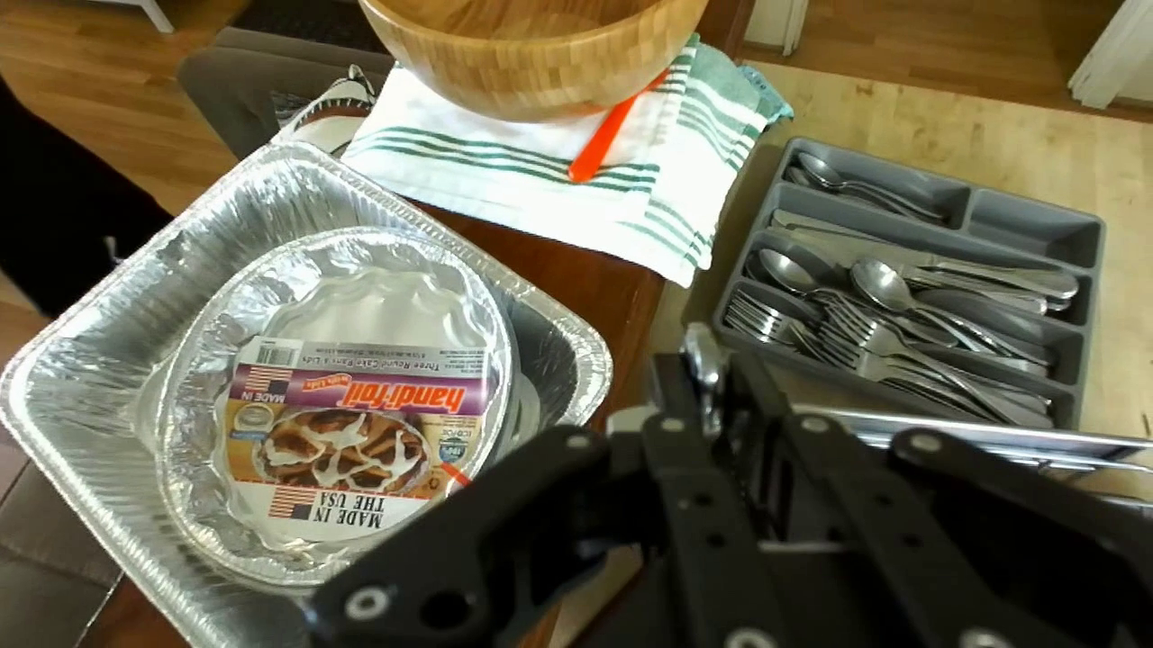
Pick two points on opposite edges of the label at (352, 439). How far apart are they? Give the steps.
Actual span ≈ 12.9 cm
Edge pixels: (347, 539), (357, 343)
Apparent span = √((357 - 347)² + (539 - 343)²) = 196 px
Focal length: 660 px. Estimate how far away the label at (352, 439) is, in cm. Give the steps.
Distance from the camera = focal length · actual span / apparent span = 660 · 12.9 / 196 = 43.4 cm
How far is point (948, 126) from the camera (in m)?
0.75
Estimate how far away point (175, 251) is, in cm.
46.7
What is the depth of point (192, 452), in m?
0.42
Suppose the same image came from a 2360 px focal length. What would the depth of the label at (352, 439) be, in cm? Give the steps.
Distance from the camera = focal length · actual span / apparent span = 2360 · 12.9 / 196 = 155.3 cm
